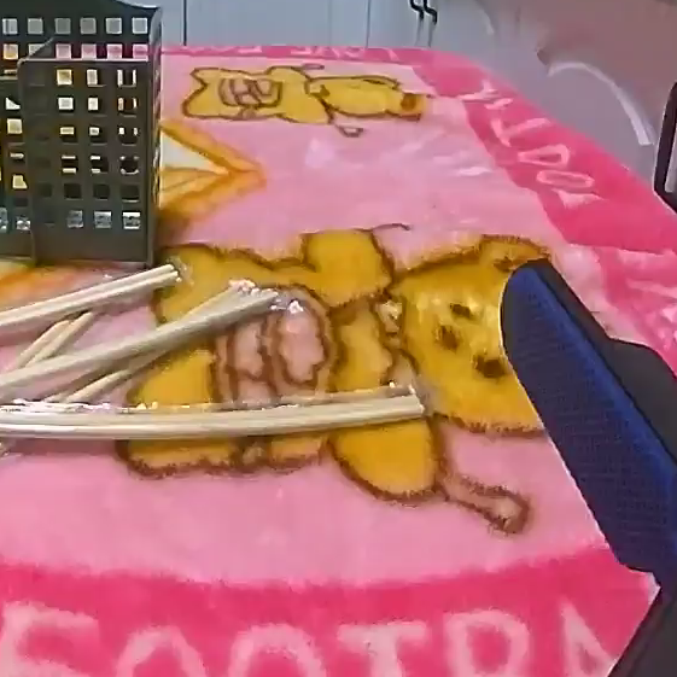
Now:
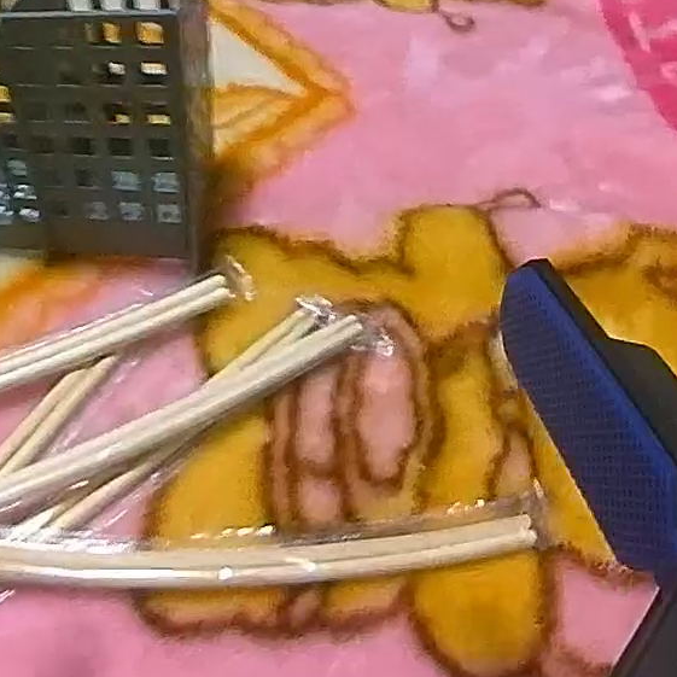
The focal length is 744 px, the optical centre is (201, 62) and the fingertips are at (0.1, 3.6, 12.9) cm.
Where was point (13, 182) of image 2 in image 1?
[12, 199]
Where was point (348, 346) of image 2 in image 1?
[269, 305]
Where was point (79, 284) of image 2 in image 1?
[59, 276]
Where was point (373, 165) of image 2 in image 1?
[281, 211]
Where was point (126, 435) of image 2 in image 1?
[106, 348]
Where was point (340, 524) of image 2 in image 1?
[273, 404]
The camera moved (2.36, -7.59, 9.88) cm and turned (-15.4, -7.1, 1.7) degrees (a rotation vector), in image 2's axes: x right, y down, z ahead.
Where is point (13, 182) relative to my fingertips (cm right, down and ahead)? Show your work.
Same point in image 1: (12, 199)
Lens distortion: small
Corrected for the turn = (12, 199) rotated by (15.4, 7.1, -1.7) degrees = (111, 0)
Parallax in y = 0 - 182 = -182 px
Pixels from centre = 0 - 62 = -62 px
Depth = (focal length * move down - pixels from centre * move ahead) / parallax = (744 * (-7.59) - (-62) * 9.88) / (-182) = (-5646.96 - (-612.56)) / (-182) = -5034.4 / (-182) = 27.7 cm
Right of the camera ≈ -7.2 cm
Down from the camera ≈ 4.6 cm
Offset = (right, down, depth) - fingertips = (-7.2, 4.6, 27.7) - (0.1, 3.6, 12.9) = (-7.3, 1.0, 14.8) cm
Between the fingers? no
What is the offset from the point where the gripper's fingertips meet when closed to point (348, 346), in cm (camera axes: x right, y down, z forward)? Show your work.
Same point in image 1: (269, 305)
Lens distortion: noticeable, but triangulation still works here
Corrected for the turn = (269, 305) rotated by (15.4, 7.1, -1.7) degrees = (362, 96)
Parallax in y = 96 - 346 = -250 px
Pixels from centre = 96 - 62 = 34 px
Depth = (focal length * move down - pixels from centre * move ahead) / parallax = (744 * (-7.59) - 34 * 9.88) / (-250) = (-5646.96 - 335.92) / (-250) = -5982.88 / (-250) = 23.9 cm
Right of the camera ≈ 5.1 cm
Down from the camera ≈ 9.8 cm
Offset = (right, down, depth) - fingertips = (5.1, 9.8, 23.9) - (0.1, 3.6, 12.9) = (5.0, 6.2, 11.0) cm
Between the fingers? no
